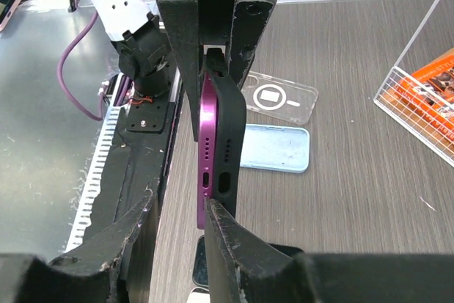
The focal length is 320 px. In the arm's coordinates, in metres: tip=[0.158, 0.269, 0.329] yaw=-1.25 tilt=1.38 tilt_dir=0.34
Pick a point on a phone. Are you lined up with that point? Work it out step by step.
Phone: pixel (207, 130)
Going straight down, the gripper lands at: (215, 292)
Gap right in the picture ≈ 0.015 m, after correcting for the viewing angle (in raw pixels, the point is left of the landing spot)
Gap up in the picture ≈ 0.021 m
Picture right, in the arm's axes = (cos(yaw), sin(yaw)) = (cos(-1.25), sin(-1.25)) = (0.315, -0.949)
Picture up, in the arm's axes = (-sin(yaw), cos(yaw)) = (0.949, 0.315)
Move = gap right × picture right + gap up × picture up = 0.015 × (0.315, -0.949) + 0.021 × (0.949, 0.315) = (0.025, -0.008) m
Goal = tip + move = (0.158, 0.269) + (0.025, -0.008) = (0.183, 0.261) m
Distance to move = √(0.025² + (-0.008)²) = 0.026 m
Lined up (within 0.02 m)? 0.026 ≥ 0.02, so no
